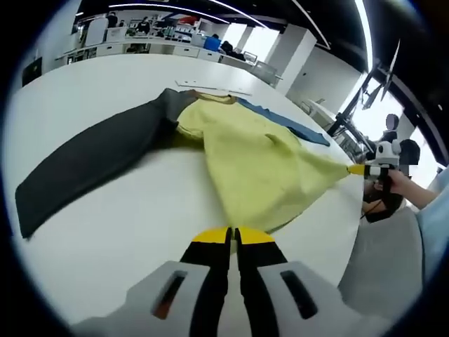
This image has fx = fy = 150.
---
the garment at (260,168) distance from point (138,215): 15.0 cm.
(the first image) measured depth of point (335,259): 16.2 cm.
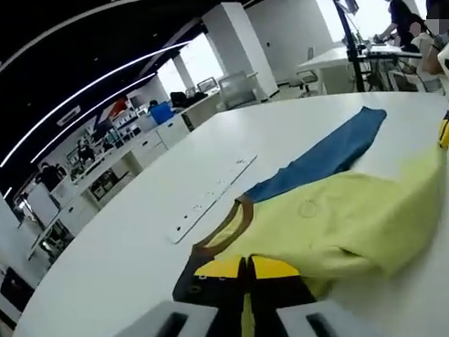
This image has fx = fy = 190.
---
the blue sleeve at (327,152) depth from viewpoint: 36.7 cm.
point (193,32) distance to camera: 453.9 cm.
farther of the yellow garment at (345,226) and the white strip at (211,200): The white strip.
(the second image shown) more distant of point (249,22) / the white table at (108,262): Point (249,22).
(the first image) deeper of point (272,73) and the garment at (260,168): Point (272,73).
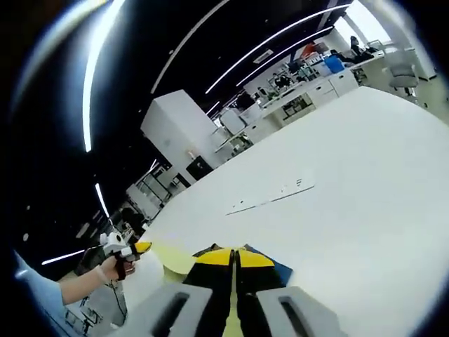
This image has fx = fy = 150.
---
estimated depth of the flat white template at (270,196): 38.7 cm.
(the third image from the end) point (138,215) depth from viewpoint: 12.0 cm.
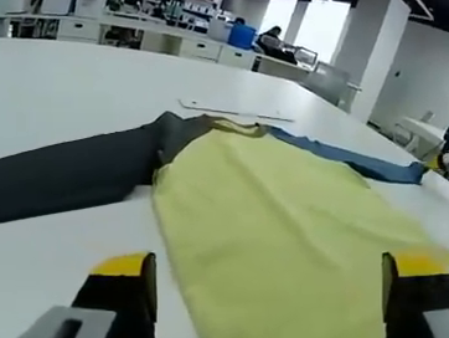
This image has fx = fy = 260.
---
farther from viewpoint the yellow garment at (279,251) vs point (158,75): Point (158,75).
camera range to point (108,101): 44.4 cm.
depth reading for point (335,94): 271.2 cm.
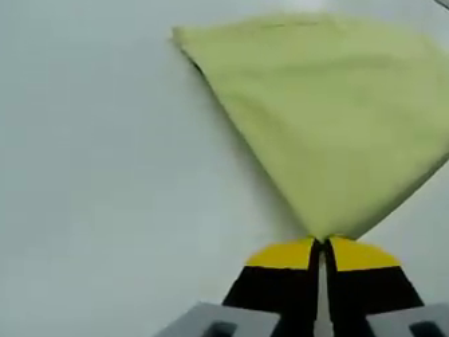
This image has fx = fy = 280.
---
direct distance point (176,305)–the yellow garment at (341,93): 18.6 cm.
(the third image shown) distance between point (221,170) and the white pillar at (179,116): 227.3 cm.
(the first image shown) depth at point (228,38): 458.4 cm.
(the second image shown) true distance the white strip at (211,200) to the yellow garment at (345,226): 28.2 cm.
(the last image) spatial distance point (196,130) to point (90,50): 13.6 cm.
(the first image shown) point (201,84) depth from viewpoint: 41.9 cm.
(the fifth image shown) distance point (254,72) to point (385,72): 13.5 cm.
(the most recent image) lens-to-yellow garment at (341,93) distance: 20.1 cm.
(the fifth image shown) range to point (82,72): 20.1 cm.
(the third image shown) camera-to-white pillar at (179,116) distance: 270.1 cm.
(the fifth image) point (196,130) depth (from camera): 17.7 cm.
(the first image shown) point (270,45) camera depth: 376.6 cm.
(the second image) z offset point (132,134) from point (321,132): 465.8 cm.
